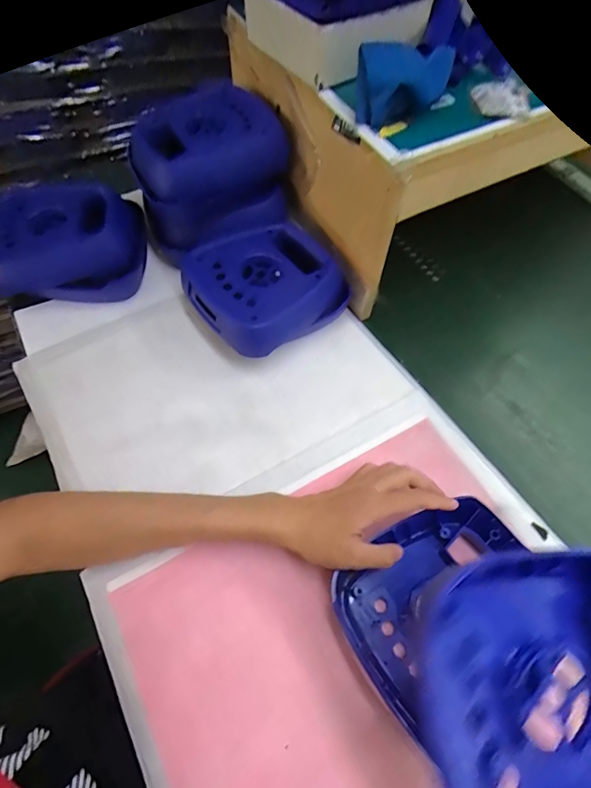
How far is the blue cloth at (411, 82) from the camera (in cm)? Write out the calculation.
Edge pixels: (355, 79), (449, 78)
Actual size ≈ 8.8 cm
Apparent size = √((449 - 355)² + (79 - 78)²) = 94 px
Focal length ≈ 400 px
Distance = focal length × actual size / apparent size = 400 × 8.8 / 94 = 37.4 cm
